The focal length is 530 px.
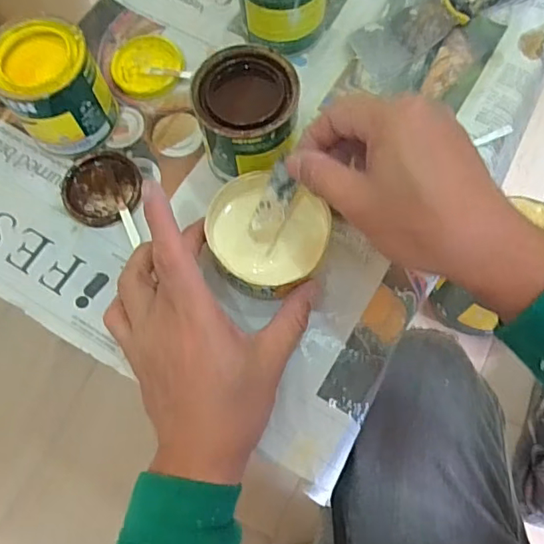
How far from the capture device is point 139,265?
1.129 ft

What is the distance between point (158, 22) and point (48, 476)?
2.395 ft

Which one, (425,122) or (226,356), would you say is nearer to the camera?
(425,122)

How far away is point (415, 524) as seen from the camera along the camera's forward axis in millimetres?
434

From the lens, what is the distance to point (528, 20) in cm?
44.3

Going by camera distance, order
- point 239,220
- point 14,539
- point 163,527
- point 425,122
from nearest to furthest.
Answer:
point 425,122 → point 163,527 → point 239,220 → point 14,539

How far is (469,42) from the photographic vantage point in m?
0.44

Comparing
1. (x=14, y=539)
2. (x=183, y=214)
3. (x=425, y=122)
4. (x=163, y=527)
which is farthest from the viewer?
(x=14, y=539)

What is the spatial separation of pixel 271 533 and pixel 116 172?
631mm

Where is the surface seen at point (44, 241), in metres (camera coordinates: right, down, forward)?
(-0.173, -0.023, 0.400)

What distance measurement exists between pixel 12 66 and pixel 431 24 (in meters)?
0.33

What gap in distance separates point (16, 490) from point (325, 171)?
2.641 ft

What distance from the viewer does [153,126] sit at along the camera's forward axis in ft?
1.41

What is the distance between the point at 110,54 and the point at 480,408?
0.46 meters

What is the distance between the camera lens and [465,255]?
0.832 ft

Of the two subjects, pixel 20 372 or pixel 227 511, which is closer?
pixel 227 511

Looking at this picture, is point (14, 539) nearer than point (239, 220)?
No

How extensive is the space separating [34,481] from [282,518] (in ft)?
1.32

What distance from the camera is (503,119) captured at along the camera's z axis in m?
0.42

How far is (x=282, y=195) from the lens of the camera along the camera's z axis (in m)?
0.35

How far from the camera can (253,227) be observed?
360 millimetres

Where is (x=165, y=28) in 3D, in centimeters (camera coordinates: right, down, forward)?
(-9.3, -21.2, 46.0)

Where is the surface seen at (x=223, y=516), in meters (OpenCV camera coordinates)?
(-0.028, 0.142, 0.307)
